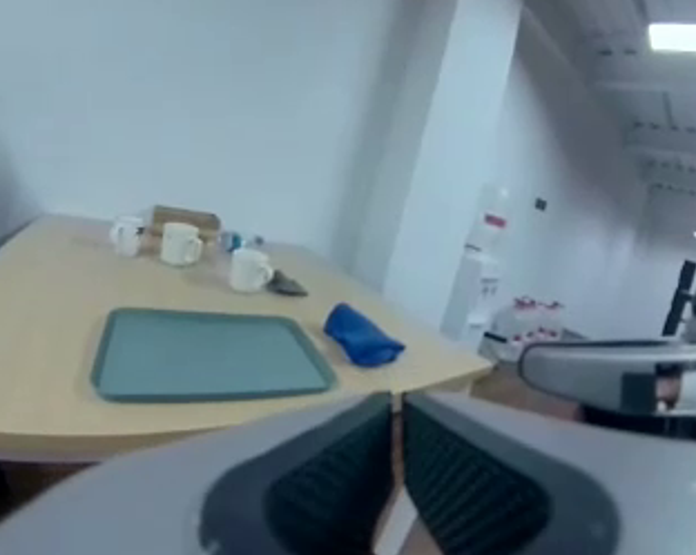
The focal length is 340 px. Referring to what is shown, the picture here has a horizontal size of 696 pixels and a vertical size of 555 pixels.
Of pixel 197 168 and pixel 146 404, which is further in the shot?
pixel 197 168

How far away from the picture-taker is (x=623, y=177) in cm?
401.8

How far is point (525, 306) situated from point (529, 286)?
33.7 centimetres

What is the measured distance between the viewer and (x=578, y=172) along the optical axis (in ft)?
10.043

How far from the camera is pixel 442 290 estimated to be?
173.9 cm

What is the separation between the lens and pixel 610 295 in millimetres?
4851

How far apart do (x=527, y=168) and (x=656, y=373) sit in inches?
112.75

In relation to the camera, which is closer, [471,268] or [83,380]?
[83,380]

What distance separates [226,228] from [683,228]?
6253 millimetres

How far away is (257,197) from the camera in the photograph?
129.6 cm

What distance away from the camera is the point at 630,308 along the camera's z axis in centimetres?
445.9

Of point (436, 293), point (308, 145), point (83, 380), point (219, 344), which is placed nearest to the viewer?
point (83, 380)

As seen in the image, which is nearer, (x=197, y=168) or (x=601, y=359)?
(x=601, y=359)

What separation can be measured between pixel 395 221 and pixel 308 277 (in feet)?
1.811

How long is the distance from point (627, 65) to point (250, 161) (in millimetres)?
3741

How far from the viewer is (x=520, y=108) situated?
220.2cm

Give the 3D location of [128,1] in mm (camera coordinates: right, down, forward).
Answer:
(-750, -876, 778)

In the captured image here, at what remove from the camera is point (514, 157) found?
2.318m

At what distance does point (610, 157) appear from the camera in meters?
3.530

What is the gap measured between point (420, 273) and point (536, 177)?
181.8 centimetres

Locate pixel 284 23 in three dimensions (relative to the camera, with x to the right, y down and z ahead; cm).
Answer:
(-26.6, -98.1, 107.9)

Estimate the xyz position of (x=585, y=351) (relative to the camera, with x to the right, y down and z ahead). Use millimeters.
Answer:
(118, 40, 146)

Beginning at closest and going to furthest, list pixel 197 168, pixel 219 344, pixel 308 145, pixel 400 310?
1. pixel 219 344
2. pixel 400 310
3. pixel 197 168
4. pixel 308 145
